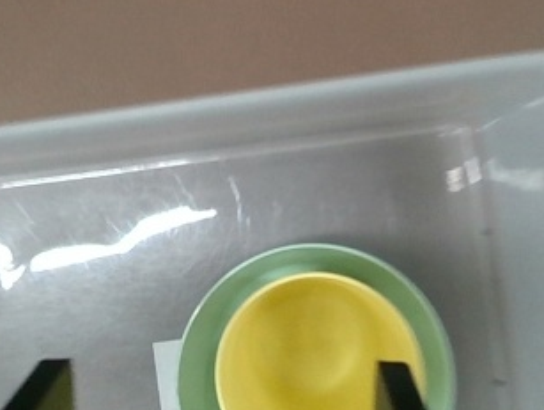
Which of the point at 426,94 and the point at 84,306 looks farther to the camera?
the point at 84,306

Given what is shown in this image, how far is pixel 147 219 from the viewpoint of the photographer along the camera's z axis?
1.128ft

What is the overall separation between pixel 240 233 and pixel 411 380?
203mm

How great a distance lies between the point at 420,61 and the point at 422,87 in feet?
0.329

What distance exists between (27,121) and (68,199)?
0.044m

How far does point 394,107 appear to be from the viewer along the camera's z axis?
0.298 metres

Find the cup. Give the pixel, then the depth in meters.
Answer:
[305, 371], 0.340 meters

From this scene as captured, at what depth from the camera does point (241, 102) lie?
9.41 inches

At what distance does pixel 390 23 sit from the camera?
1.137 ft

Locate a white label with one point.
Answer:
[165, 377]

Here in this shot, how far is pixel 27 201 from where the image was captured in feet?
1.124

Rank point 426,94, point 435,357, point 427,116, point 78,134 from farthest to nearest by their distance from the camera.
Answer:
point 427,116 → point 435,357 → point 426,94 → point 78,134

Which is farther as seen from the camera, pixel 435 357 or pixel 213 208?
pixel 213 208

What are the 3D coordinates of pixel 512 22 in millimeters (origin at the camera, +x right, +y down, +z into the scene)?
(124, -94, 348)

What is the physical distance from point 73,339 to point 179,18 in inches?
6.67

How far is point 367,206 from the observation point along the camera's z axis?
1.134ft

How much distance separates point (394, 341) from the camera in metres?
0.314

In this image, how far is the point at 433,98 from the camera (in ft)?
0.929

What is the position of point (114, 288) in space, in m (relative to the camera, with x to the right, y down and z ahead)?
(-0.078, 0.041, 0.344)
